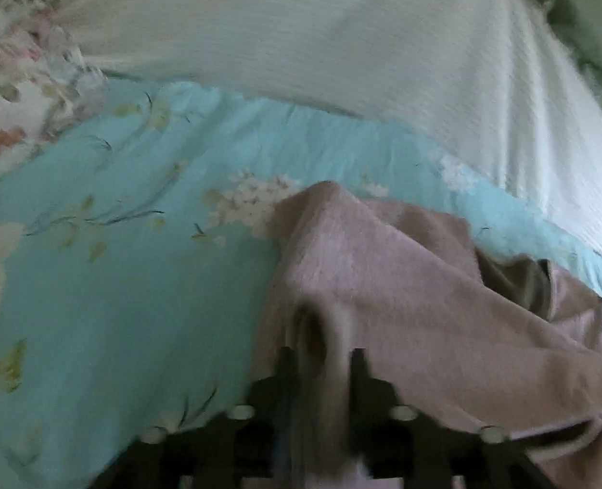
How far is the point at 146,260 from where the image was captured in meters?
0.15

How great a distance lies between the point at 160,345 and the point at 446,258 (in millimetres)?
182

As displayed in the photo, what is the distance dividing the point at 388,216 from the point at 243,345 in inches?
5.44

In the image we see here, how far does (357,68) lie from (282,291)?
276 mm

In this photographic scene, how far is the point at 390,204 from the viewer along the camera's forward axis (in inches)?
8.85

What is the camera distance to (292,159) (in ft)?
0.79

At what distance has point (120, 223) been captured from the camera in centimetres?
16.5

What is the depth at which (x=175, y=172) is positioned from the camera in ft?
0.66

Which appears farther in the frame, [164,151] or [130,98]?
[130,98]

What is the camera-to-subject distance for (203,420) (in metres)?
0.11

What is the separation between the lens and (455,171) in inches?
12.25

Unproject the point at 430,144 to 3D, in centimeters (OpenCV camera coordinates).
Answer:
(15.2, -12.4, 32.1)

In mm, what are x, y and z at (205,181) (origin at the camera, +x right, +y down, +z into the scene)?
(-68, -46, 203)

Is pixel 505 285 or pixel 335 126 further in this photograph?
pixel 335 126

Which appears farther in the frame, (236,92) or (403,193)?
(236,92)

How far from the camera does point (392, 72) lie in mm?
285

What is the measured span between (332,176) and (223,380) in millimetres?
177
